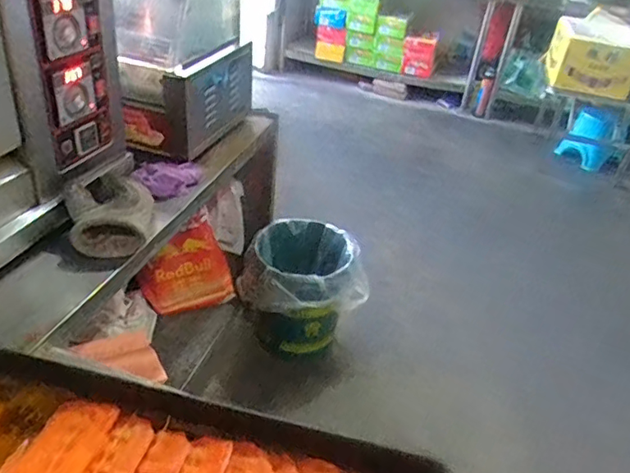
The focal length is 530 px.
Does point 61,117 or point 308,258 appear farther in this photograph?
point 308,258

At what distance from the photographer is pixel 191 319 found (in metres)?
1.559

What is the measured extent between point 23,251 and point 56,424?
0.407 metres

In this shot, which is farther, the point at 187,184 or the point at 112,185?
the point at 187,184

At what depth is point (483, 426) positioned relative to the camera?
1.732 metres

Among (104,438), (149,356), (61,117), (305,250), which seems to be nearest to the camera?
(104,438)

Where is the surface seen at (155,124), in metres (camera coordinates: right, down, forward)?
(-0.356, -0.250, 1.193)

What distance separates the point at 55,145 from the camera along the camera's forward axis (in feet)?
2.974

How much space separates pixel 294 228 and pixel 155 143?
587mm

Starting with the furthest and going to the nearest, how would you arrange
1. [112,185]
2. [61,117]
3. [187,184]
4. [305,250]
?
1. [305,250]
2. [187,184]
3. [112,185]
4. [61,117]

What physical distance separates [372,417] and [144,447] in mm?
1265

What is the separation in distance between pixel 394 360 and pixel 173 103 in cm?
104.2

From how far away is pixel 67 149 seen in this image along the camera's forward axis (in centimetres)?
93.3

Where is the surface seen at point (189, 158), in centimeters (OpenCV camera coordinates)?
(-28.8, -17.8, 123.0)

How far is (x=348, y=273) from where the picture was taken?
1.551 m

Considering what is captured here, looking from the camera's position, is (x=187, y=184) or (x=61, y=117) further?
(x=187, y=184)

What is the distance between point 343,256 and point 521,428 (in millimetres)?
793

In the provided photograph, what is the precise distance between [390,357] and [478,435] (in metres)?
0.376

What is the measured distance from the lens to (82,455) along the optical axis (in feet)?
1.880

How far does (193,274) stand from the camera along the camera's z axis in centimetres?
153.5

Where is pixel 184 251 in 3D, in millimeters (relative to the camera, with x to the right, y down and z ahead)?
(-368, 43, 1513)

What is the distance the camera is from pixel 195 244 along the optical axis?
1.520m

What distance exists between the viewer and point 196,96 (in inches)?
46.60
